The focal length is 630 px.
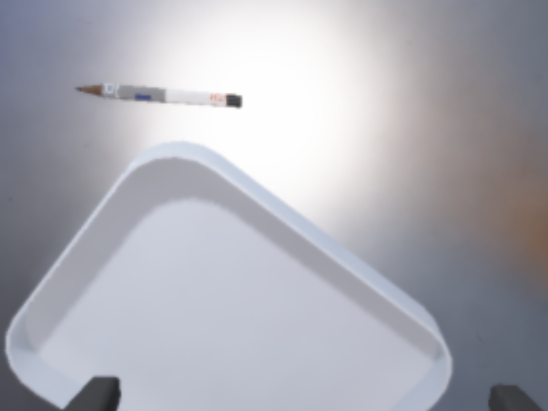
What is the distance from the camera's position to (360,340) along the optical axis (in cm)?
49.1

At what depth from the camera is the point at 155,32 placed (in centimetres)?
41.6

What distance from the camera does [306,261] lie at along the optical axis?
468 millimetres

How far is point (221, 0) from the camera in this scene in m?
0.409
